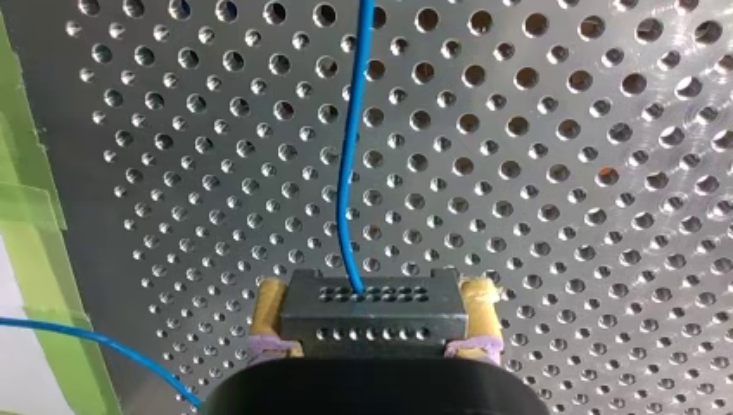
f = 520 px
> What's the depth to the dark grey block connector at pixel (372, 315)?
112 millimeters
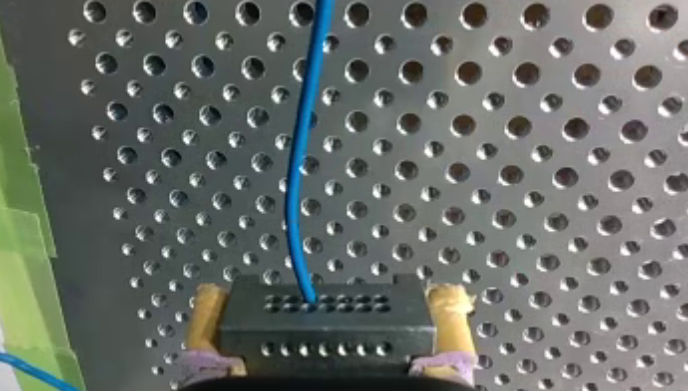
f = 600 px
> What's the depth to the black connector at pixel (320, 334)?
116 millimeters
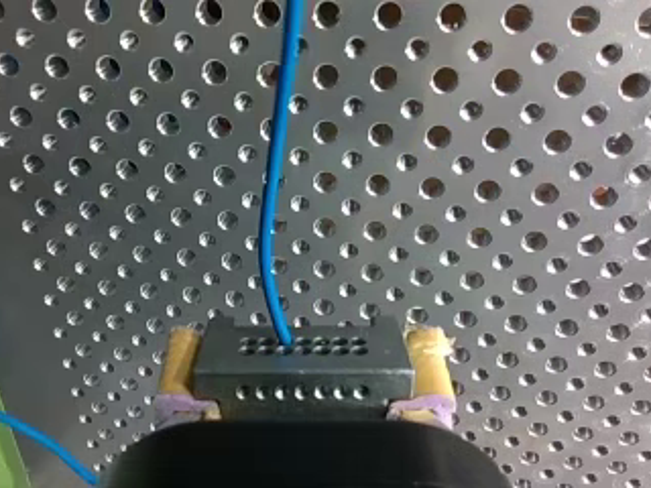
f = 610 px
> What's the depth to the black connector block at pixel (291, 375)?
115 millimeters
